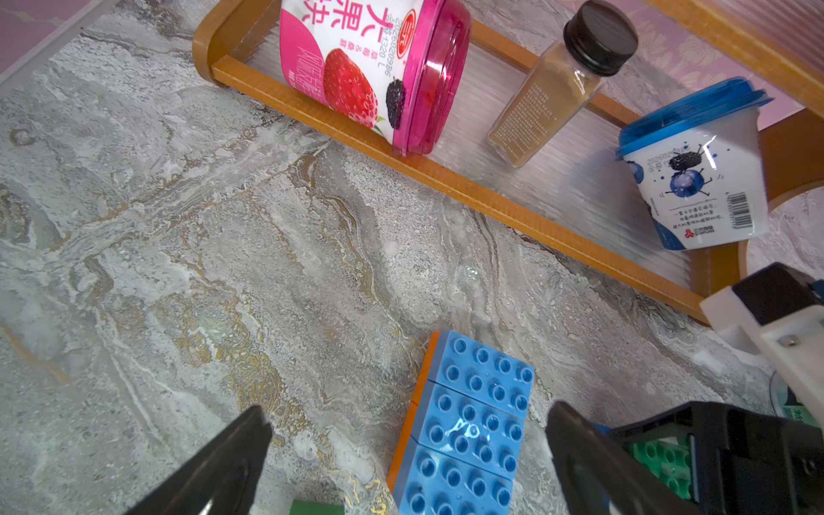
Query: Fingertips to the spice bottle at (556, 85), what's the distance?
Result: 207 mm
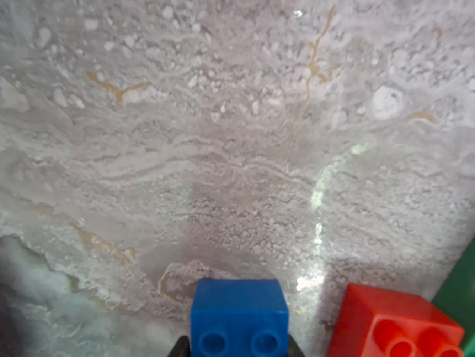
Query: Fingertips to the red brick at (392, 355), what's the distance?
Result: 54 mm
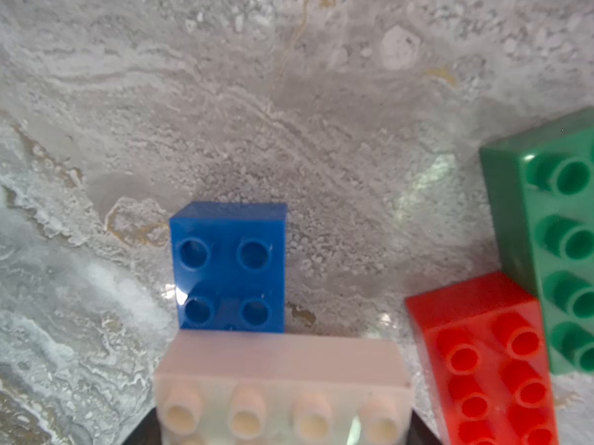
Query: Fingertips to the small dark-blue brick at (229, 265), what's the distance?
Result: 46 mm
